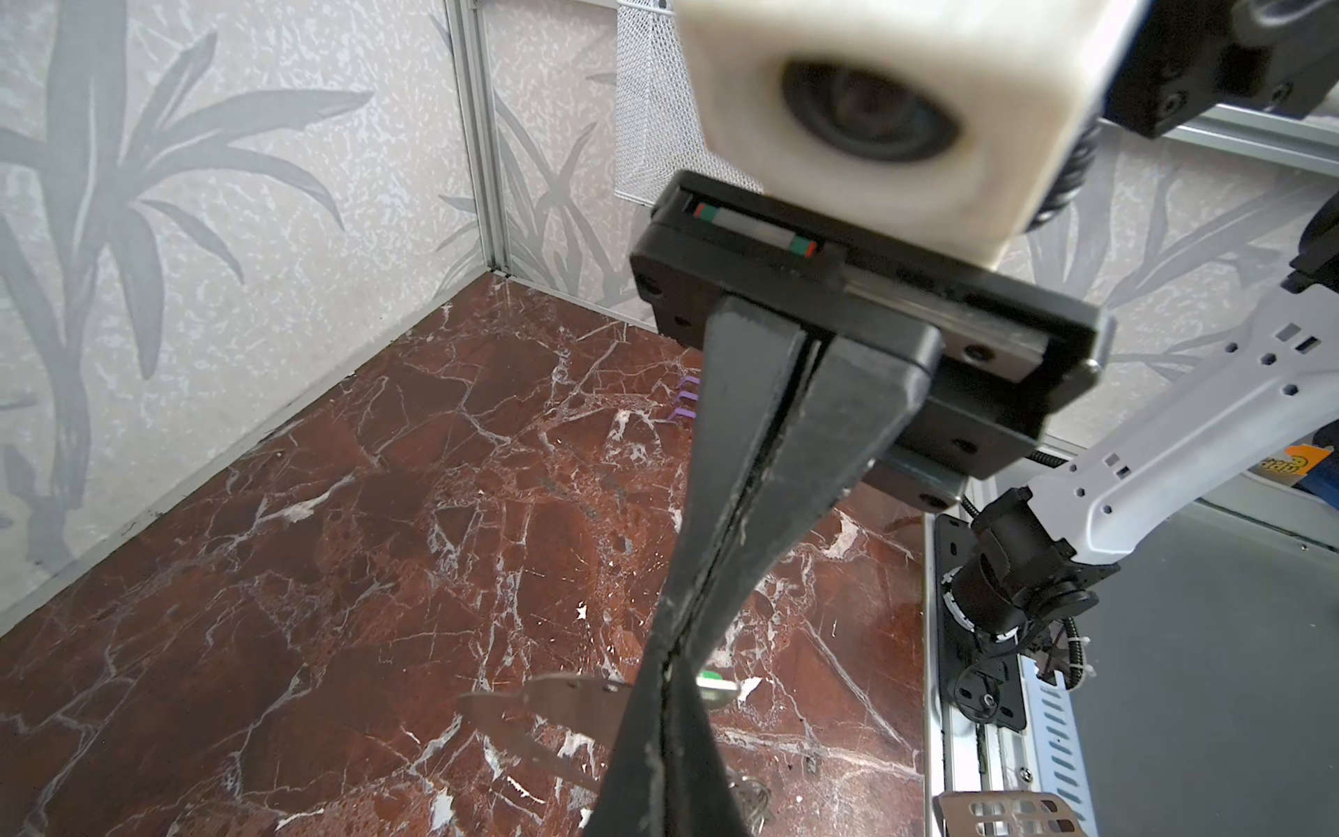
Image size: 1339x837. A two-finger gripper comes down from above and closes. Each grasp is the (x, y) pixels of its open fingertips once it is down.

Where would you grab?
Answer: [[507, 770], [542, 656]]

